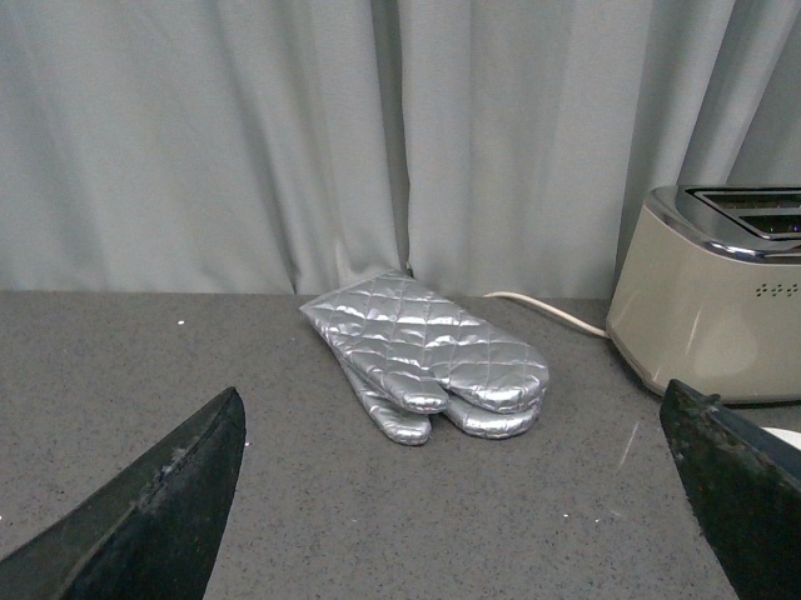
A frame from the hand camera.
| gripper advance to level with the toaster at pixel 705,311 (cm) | 30 |
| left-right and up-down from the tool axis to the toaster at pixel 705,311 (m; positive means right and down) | (0.26, 0.16) |
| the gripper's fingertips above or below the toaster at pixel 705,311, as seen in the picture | below |
